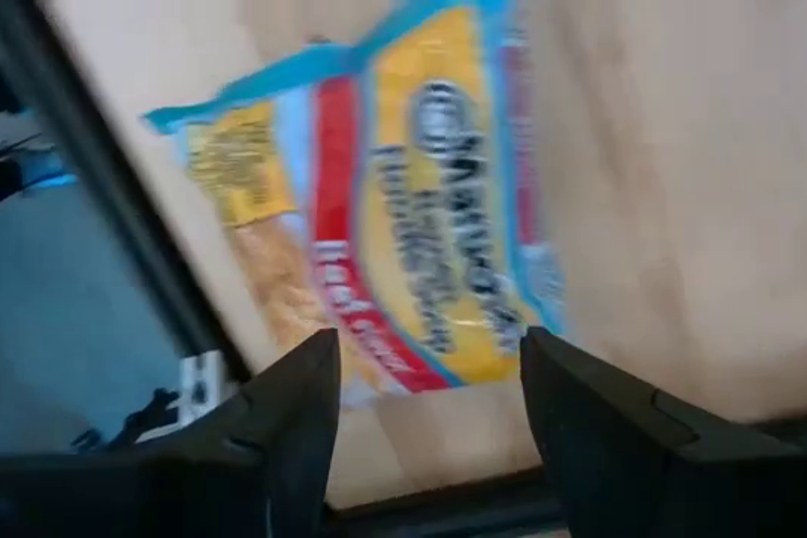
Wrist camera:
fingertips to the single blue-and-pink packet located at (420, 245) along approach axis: 4.9 cm.
